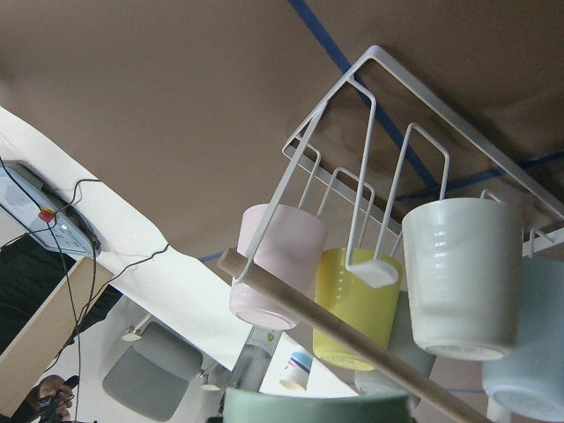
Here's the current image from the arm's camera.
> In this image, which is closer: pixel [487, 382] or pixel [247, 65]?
pixel [487, 382]
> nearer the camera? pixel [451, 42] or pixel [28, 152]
Pixel [451, 42], it seems.
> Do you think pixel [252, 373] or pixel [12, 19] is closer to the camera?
The closer one is pixel [12, 19].
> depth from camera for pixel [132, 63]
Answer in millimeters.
387 millimetres.
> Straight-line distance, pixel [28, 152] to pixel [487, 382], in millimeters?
Roughly 873 millimetres.
